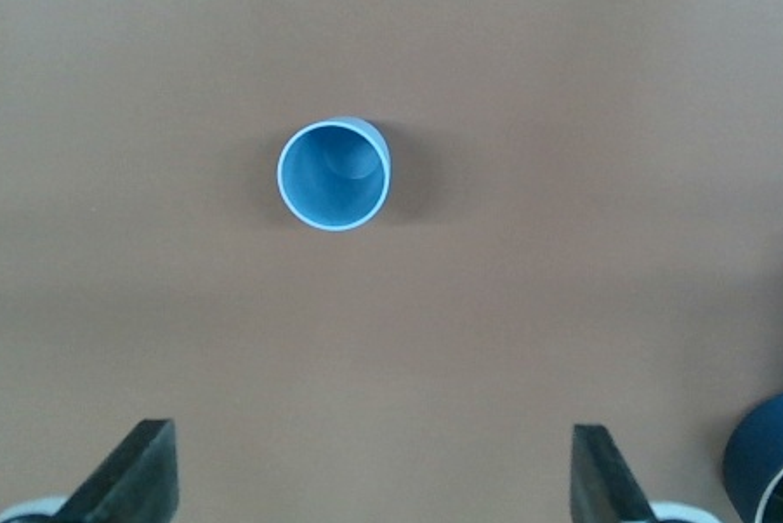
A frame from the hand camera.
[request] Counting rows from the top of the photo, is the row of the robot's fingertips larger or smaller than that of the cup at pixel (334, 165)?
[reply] Larger.
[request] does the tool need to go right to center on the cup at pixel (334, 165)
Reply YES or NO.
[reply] NO.
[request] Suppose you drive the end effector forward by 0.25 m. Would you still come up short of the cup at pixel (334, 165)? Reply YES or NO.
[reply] YES.
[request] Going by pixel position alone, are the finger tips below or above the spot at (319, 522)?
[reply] Above.
